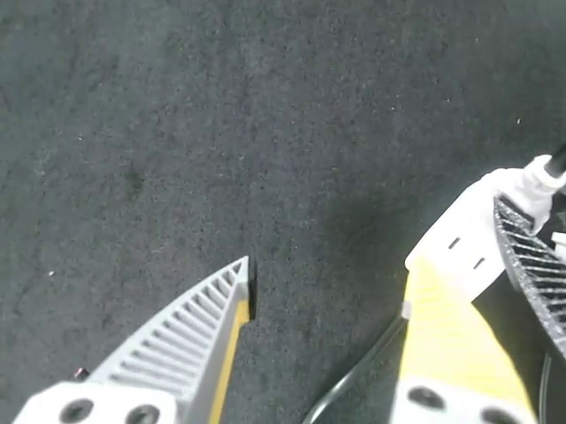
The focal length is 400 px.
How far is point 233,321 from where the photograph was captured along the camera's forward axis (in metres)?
0.105

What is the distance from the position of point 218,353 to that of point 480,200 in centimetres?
10.4

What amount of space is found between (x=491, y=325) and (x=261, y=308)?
100 mm

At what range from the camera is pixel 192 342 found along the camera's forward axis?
0.297ft

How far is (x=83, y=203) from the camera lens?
0.188 meters

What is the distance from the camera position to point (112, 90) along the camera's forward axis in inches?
7.42

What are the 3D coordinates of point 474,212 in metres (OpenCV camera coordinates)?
(0.071, 0.002, 0.143)

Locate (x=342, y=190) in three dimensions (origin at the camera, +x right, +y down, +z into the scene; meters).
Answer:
(0.031, -0.007, 0.180)

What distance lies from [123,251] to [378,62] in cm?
14.4

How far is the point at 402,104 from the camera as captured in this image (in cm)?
17.9

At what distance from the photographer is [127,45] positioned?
189mm

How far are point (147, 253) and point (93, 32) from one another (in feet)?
0.351

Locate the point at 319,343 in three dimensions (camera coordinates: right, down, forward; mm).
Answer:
(20, 61, 179)

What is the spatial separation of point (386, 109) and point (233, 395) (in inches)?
5.71

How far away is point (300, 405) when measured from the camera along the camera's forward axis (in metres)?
0.179

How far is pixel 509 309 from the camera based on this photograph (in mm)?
174

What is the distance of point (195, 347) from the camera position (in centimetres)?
8.9

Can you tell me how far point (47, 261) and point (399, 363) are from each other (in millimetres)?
167
